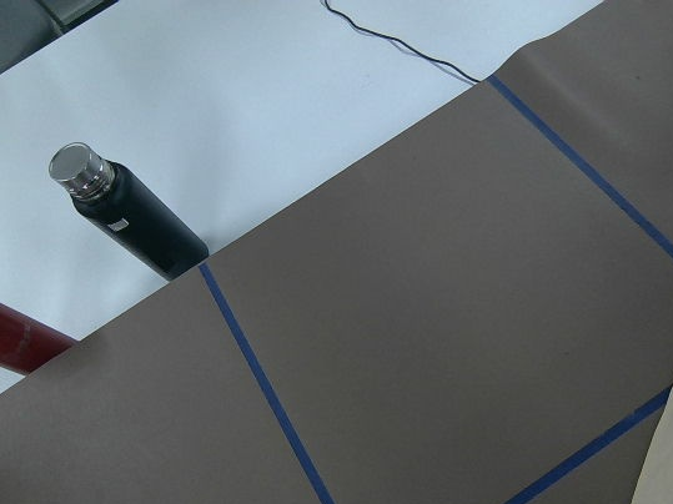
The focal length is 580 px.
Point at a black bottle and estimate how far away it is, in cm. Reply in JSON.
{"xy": [106, 192], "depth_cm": 62.5}
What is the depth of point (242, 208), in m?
0.811
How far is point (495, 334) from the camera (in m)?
0.561
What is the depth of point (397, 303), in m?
0.594
